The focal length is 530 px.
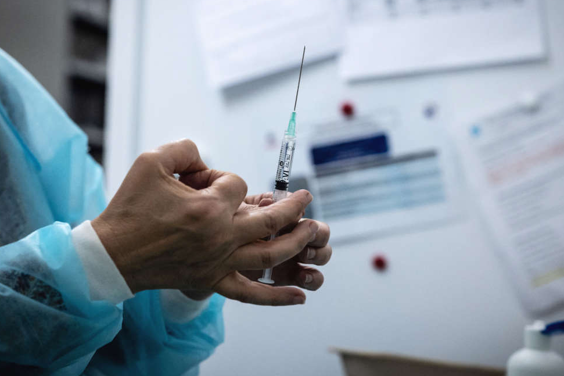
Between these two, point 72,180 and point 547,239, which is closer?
point 72,180

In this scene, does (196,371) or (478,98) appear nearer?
(196,371)

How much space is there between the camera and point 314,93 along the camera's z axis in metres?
1.22

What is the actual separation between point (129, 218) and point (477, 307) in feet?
2.79

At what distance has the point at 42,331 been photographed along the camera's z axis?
541 mm

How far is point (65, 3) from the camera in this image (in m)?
2.84

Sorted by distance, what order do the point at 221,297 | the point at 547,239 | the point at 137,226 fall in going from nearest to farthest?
the point at 137,226
the point at 221,297
the point at 547,239

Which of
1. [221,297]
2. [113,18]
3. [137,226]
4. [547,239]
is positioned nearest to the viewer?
[137,226]

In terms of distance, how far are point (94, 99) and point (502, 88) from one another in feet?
8.30

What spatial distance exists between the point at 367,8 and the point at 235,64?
33 cm

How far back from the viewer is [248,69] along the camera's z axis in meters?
1.24

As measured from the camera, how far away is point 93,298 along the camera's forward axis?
1.83 feet

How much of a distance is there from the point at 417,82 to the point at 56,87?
2234 millimetres

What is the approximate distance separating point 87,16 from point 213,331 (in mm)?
2713

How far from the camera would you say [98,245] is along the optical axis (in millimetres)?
542

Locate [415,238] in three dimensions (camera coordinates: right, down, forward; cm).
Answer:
(30, 11, 116)

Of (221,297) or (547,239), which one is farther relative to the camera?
(547,239)

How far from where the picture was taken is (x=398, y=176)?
45.8 inches

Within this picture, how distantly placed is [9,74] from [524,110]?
3.26 feet

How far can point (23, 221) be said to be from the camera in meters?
0.77

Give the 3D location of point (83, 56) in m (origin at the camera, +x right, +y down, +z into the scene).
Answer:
(-1.16, -0.77, 3.09)

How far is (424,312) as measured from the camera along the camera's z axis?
115 cm

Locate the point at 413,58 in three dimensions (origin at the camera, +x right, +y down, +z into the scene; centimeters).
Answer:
(29, -29, 116)
